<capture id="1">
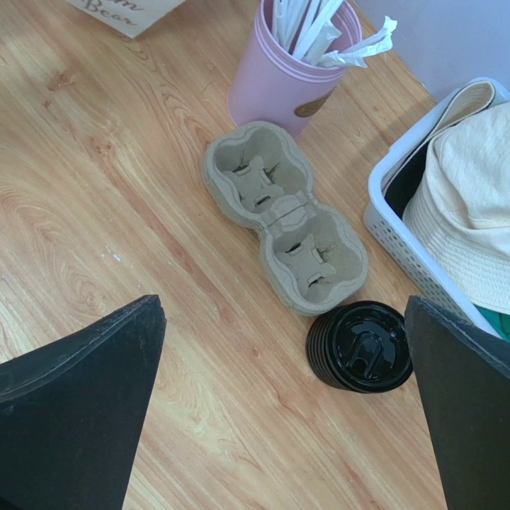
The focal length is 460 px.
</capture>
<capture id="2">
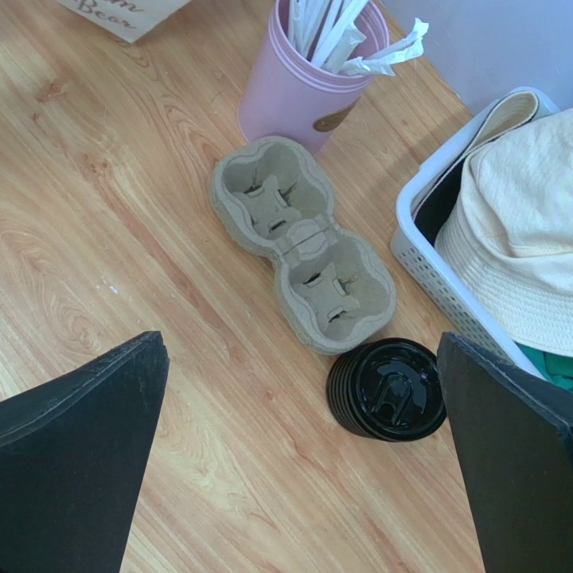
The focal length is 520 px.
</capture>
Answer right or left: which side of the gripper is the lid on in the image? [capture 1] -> right
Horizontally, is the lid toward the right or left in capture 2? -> right
